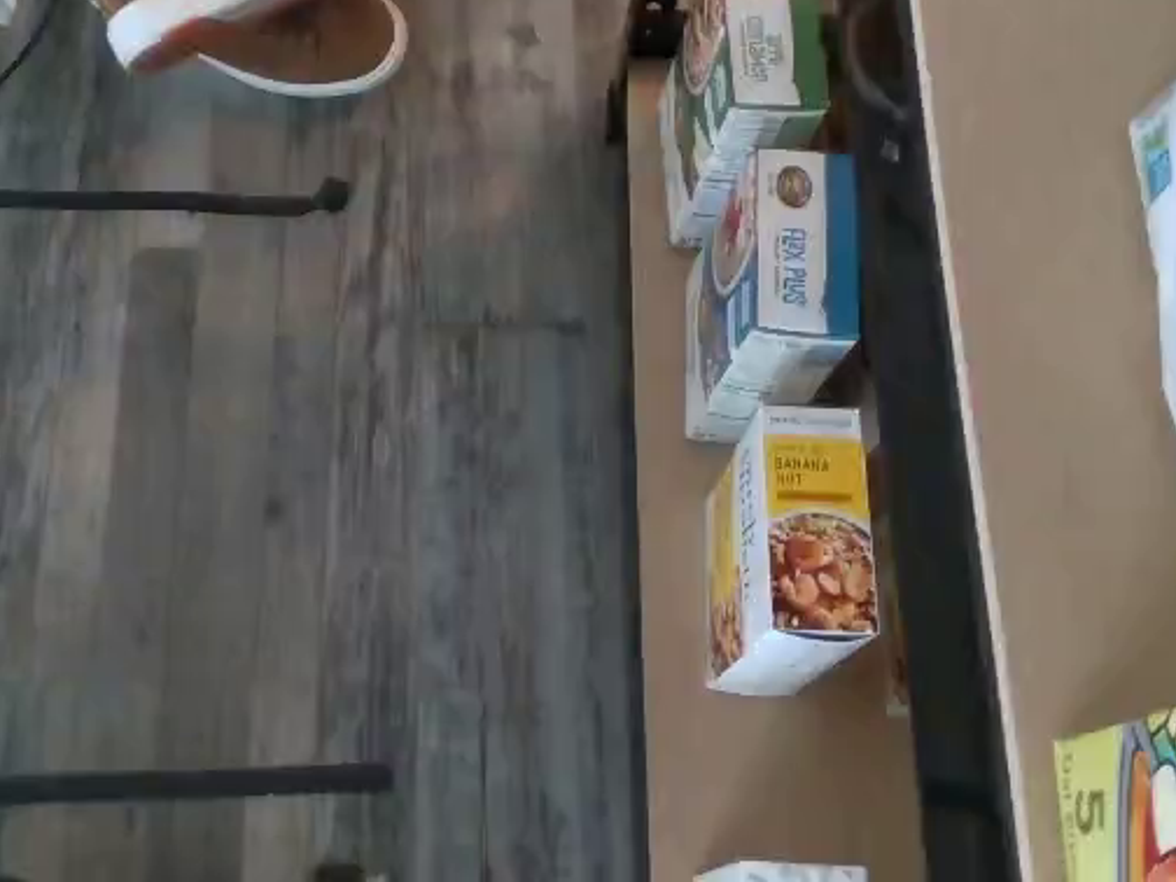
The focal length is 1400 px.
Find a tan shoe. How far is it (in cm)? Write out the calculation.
Location: (337, 43)
Endpoints: (233, 78), (402, 16)
Size in the image = √((402 - 233)² + (78 - 16)²) = 180 px
Physical size ≈ 15.1 cm
Depth = focal length × physical size / size in the image = 1400 × 15.1 / 180 = 117.4 cm
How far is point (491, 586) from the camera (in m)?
1.038
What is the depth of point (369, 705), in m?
1.012
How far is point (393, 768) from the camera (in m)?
0.998
